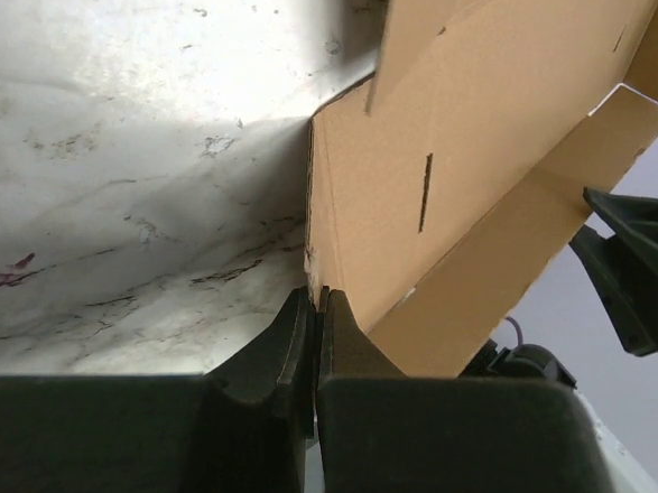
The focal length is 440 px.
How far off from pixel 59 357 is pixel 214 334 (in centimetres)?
5.9

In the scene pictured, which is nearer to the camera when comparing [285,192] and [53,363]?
[53,363]

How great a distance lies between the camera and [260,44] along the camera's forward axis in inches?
4.26

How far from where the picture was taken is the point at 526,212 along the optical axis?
0.312m

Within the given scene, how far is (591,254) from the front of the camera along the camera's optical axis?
1.082 ft

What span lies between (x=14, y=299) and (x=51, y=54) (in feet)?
0.185

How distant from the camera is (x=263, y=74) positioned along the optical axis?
11.5cm

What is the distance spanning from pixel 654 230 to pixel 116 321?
36.2cm

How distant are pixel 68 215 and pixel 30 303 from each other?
0.025 m

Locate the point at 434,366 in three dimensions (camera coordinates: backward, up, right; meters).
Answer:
(-0.238, -0.066, 0.057)

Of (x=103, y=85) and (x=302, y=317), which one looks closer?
(x=103, y=85)

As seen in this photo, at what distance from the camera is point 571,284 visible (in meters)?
0.714

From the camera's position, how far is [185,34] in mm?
93

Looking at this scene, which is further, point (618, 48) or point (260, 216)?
point (618, 48)

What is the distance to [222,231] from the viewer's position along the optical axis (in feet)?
0.460

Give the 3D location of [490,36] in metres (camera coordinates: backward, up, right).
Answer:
(-0.190, 0.093, 0.071)

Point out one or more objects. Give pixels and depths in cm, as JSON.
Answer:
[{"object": "cardboard", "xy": [426, 193], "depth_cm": 22.1}]

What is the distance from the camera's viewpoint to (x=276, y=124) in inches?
5.09
